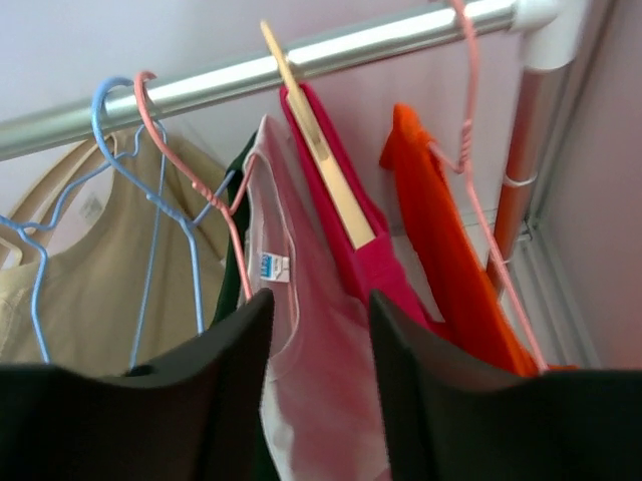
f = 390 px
For the fingers to line up with the magenta shirt at x=372, y=261, the hand should shift 2.7 centimetres to the right.
Of the beige shirt at x=90, y=271 and the pale pink shirt at x=321, y=390, the manipulator's fingertips sit nearer to the pale pink shirt.
